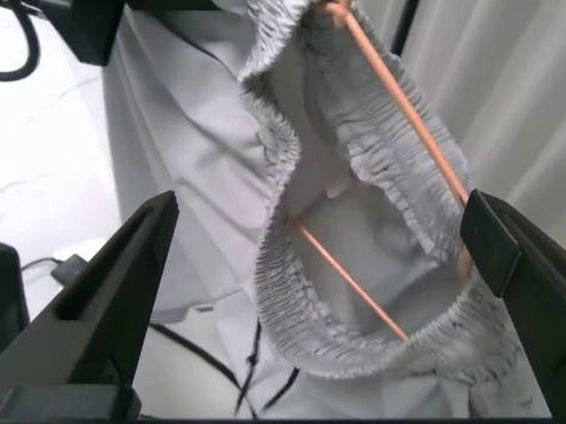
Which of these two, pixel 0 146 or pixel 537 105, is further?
pixel 0 146

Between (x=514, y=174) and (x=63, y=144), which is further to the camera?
(x=63, y=144)

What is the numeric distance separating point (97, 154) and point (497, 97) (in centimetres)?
145.8

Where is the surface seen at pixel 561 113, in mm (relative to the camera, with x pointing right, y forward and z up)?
(743, 985, 263)

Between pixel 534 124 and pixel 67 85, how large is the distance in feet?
6.257

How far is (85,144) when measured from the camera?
156.7cm

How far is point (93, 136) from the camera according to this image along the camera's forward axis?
5.262 ft

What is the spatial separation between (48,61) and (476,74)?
1929 millimetres

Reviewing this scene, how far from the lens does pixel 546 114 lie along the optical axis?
1016 millimetres

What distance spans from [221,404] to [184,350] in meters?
0.184

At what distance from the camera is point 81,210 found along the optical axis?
1.356m

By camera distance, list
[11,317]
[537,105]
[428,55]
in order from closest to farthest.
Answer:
[11,317]
[537,105]
[428,55]

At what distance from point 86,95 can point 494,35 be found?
166.4 cm

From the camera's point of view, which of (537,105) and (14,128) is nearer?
(537,105)

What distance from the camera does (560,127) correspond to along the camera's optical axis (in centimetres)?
100.0

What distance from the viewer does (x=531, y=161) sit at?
110.9cm

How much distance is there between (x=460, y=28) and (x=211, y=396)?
130.4 centimetres

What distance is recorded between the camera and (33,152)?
4.914 feet

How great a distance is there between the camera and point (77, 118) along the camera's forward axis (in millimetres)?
1659

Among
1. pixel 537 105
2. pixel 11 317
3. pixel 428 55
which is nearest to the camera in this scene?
pixel 11 317

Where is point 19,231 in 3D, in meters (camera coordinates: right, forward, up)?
(-0.873, 1.273, -0.064)

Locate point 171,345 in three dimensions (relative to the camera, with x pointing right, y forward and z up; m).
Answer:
(-0.320, 1.101, -0.384)

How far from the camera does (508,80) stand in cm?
109.1
